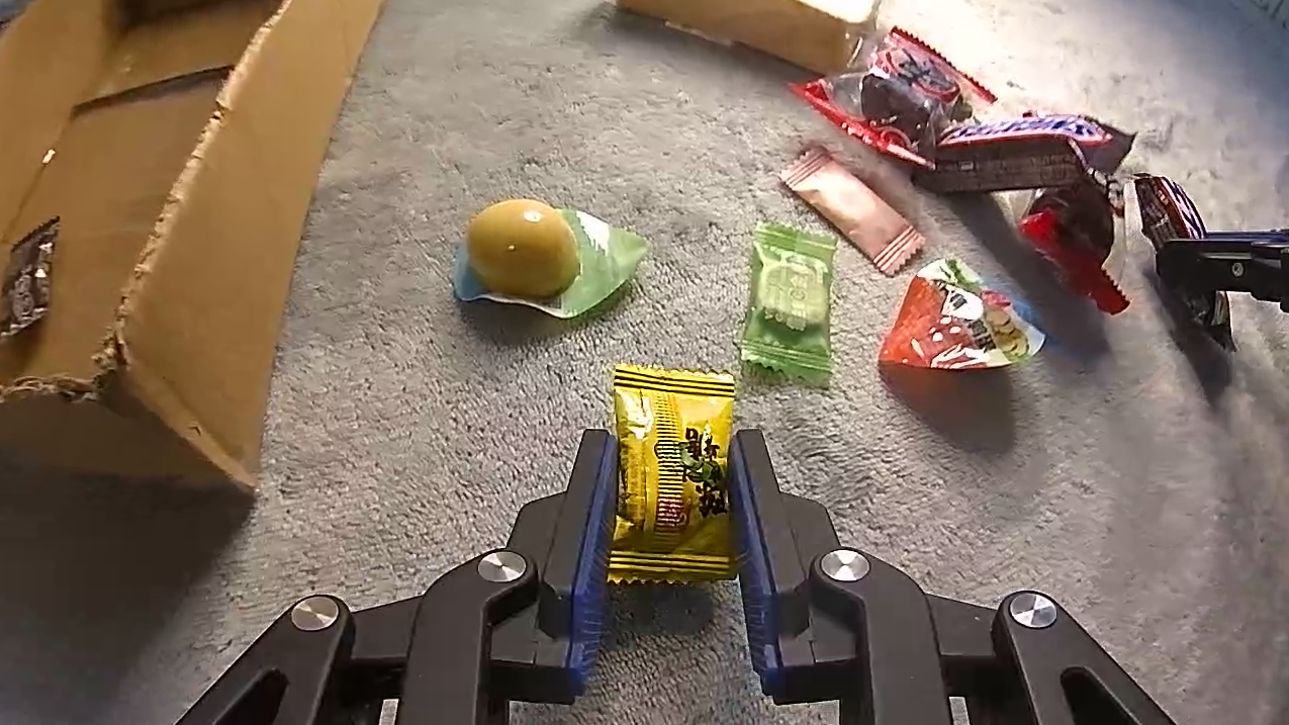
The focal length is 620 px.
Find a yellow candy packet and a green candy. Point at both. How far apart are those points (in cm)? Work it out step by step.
Yellow candy packet: pixel (669, 496), depth ≈ 11.6 cm
Green candy: pixel (786, 304), depth ≈ 16.7 cm
Gap in the image plane ≈ 4.8 cm
Depth gap = 16.7 − 11.6 = 5.1 cm
Total distance = √(gap in the image plane² + depth gap²) = √(4.8² + 5.1²) = 7.0 cm
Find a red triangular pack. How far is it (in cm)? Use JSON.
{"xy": [957, 320], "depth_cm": 15.7}
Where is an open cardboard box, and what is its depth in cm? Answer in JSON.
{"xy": [179, 183], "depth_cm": 8.8}
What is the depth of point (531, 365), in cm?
15.2
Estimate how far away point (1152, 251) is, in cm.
21.7
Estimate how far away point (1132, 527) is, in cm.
14.1
